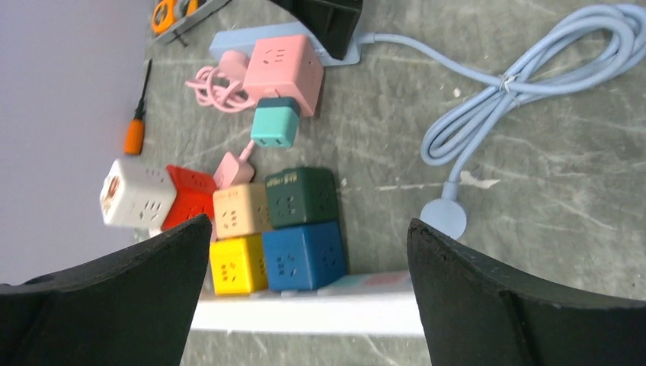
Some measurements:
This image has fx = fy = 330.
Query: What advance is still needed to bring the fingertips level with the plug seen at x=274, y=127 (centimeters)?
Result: 16.2
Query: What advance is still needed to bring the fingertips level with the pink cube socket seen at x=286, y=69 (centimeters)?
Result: 20.6
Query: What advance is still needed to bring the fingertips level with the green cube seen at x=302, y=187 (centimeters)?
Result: 12.0
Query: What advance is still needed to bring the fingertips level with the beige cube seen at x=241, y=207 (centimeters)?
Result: 12.8
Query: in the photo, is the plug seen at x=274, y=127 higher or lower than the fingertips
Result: Higher
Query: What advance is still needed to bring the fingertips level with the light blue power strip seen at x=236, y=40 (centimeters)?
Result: 28.1
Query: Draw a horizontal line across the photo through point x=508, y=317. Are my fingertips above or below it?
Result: Above
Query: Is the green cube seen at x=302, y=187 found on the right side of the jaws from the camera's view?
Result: Nope
